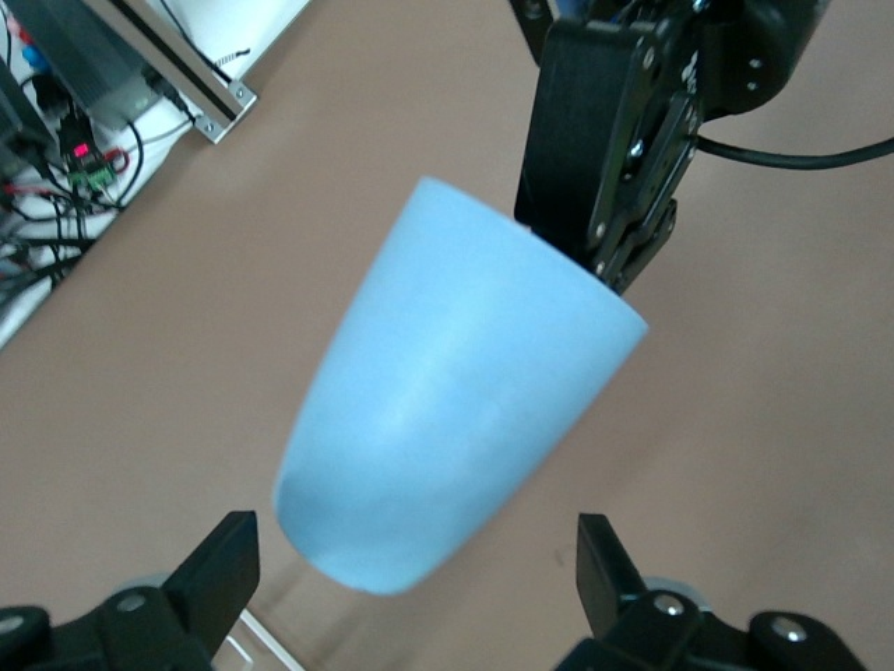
<question>pointing line of jaws within 0.027 m of the cup at 479,341
Return a boolean.</question>
<answer>False</answer>
